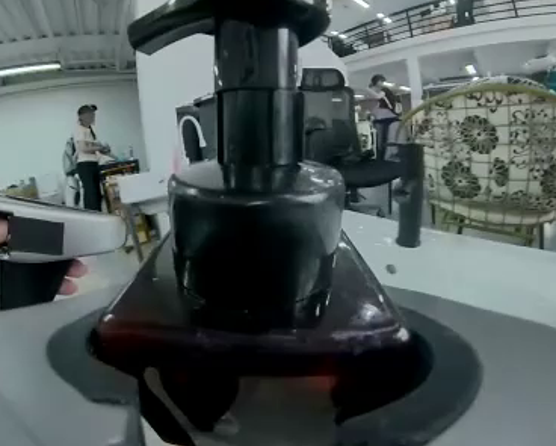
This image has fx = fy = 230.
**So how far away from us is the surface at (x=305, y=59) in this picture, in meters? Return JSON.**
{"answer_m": 3.054}

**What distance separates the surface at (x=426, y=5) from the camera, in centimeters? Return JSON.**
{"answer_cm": 314.5}

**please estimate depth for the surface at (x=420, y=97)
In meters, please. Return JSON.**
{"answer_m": 4.298}

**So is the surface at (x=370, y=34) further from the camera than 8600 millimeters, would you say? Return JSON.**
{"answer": false}

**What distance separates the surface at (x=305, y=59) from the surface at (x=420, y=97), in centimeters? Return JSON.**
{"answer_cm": 313.9}

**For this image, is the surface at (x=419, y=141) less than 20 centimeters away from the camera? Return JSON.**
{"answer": false}

